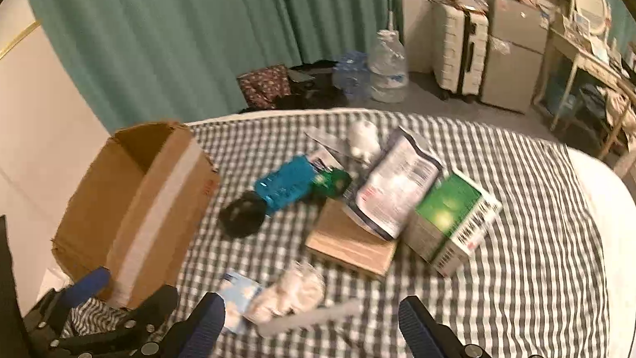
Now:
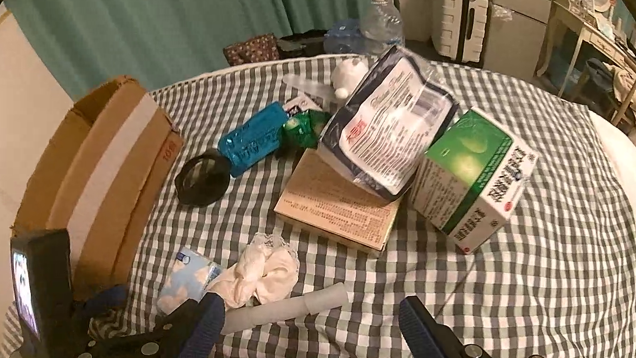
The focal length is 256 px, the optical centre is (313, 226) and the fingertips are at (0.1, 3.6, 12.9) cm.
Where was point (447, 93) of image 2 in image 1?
[436, 160]
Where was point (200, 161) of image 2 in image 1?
[242, 202]
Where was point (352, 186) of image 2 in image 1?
[363, 231]
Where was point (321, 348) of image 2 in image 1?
[338, 345]
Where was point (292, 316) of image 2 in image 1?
[318, 322]
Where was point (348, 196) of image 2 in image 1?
[360, 236]
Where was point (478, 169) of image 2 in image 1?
[452, 220]
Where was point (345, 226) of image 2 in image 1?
[357, 258]
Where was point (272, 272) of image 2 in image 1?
[305, 290]
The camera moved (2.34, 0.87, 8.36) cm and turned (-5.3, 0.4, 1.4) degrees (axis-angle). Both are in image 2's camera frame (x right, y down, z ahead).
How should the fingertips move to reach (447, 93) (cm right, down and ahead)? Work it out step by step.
In image 1: (436, 160)
Lens distortion: too large to triangulate
Estimated depth: about 17.1 cm
Right of the camera: about 11.2 cm
Down from the camera: about -11.1 cm
From the fingertips = (right, down, depth) - fingertips = (11.2, -11.1, 17.1) - (0.1, 3.6, 12.9) = (11.1, -14.7, 4.2) cm
Would closing now pinch that exact spot? no
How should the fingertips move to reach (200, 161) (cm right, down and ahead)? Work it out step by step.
In image 1: (242, 202)
Lens distortion: too large to triangulate
Estimated depth: about 25.7 cm
Right of the camera: about -12.5 cm
Down from the camera: about -7.2 cm
From the fingertips = (right, down, depth) - fingertips = (-12.5, -7.2, 25.7) - (0.1, 3.6, 12.9) = (-12.6, -10.8, 12.8) cm
Would closing now pinch that exact spot? no
